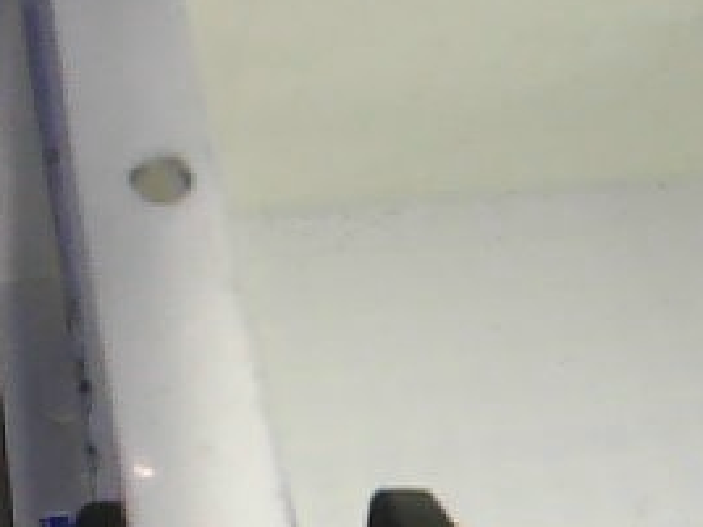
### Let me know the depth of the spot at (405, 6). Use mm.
309 mm

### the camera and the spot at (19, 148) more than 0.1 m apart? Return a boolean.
True

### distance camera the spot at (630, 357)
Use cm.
38.1 cm

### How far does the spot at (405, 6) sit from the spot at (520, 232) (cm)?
10.7 cm

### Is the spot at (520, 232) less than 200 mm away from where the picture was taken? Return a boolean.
False

